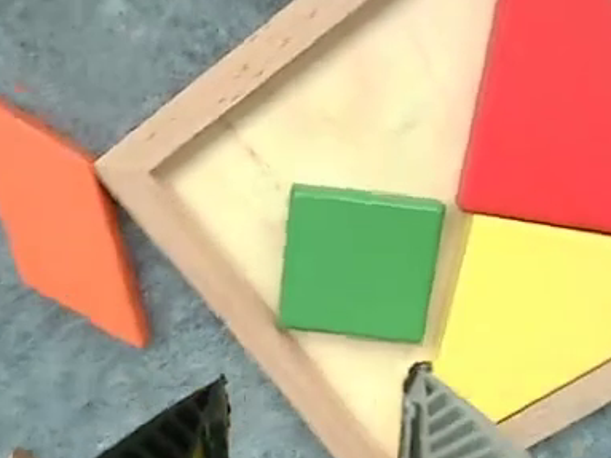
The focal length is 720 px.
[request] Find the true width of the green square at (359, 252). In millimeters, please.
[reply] 35 millimeters.
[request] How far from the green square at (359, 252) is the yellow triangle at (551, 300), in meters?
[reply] 0.046 meters.
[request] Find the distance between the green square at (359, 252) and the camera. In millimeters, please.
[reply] 167 millimeters.
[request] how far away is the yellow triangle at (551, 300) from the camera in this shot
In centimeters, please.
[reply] 16.8 centimeters.
